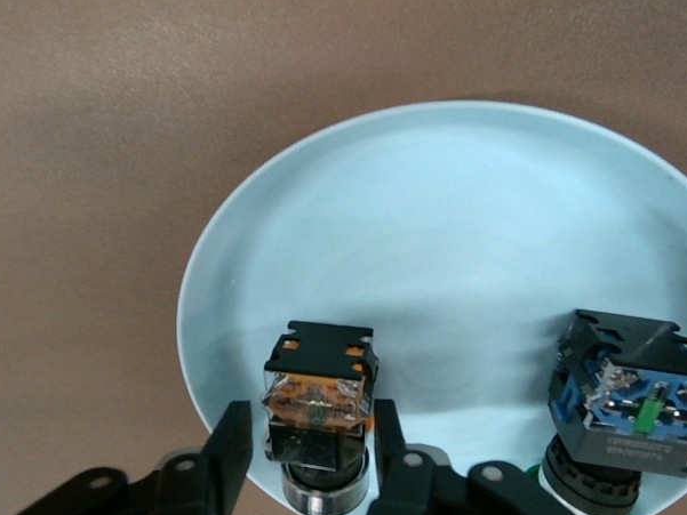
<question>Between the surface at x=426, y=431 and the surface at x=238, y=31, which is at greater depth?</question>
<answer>The surface at x=426, y=431</answer>
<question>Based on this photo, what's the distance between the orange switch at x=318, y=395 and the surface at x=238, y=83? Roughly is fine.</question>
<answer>About 0.10 m</answer>
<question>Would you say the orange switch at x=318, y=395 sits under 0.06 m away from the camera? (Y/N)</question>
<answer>N</answer>
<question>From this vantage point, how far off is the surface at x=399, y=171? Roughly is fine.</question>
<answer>About 0.13 m</answer>
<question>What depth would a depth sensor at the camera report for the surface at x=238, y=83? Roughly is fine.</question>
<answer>About 0.13 m</answer>
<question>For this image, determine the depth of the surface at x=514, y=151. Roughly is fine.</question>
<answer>About 0.13 m</answer>
